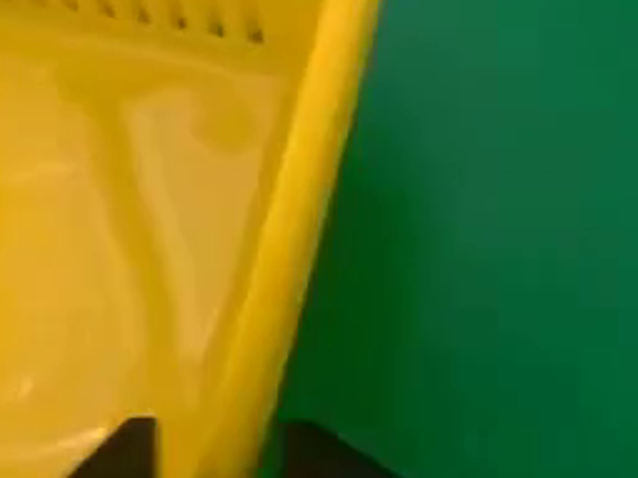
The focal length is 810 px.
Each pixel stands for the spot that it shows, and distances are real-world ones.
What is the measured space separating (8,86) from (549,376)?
11.5cm

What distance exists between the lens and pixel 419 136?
161 mm

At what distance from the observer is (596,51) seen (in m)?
0.158

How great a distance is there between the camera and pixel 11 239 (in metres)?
0.156

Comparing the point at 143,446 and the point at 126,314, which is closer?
the point at 143,446

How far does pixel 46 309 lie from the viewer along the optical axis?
0.154 meters

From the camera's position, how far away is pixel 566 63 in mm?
158

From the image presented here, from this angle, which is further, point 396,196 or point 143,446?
point 396,196

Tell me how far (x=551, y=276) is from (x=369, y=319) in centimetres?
3.2

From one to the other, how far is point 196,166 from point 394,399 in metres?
0.057

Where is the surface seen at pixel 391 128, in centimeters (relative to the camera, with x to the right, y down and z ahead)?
(1.3, -2.0, 16.2)

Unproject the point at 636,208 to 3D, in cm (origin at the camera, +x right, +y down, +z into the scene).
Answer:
(5.2, -0.4, 15.2)

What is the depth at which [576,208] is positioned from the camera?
153 mm

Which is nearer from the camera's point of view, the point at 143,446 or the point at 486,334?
the point at 143,446

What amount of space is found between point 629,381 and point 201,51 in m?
0.095

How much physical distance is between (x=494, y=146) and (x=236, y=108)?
0.154 ft

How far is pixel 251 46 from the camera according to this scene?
5.91 inches

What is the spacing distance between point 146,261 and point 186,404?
0.028 metres

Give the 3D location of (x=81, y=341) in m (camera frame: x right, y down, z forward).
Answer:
(-0.046, 0.020, 0.152)

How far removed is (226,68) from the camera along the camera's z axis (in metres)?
0.156

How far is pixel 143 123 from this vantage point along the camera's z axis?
0.156 meters
